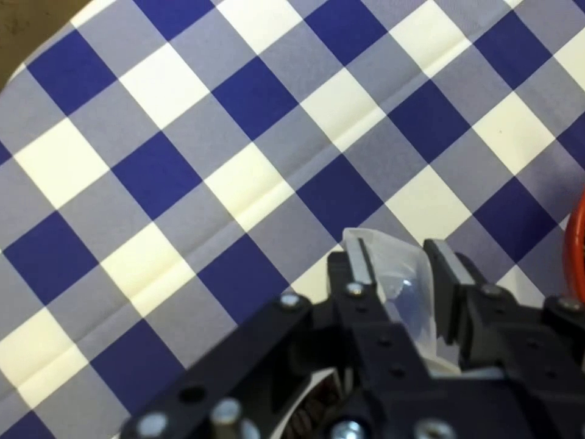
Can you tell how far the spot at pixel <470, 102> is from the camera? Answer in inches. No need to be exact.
It's about 12 inches away.
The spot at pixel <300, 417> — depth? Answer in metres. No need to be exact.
0.26 metres from the camera.
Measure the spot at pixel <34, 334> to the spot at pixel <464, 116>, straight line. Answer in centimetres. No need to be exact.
Approximately 30 centimetres.
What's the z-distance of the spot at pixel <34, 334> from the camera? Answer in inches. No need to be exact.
Roughly 11 inches from the viewpoint.
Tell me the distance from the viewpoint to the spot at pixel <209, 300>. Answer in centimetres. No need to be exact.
Looks like 28 centimetres.
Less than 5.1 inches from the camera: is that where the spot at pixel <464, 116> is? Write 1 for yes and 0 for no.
0
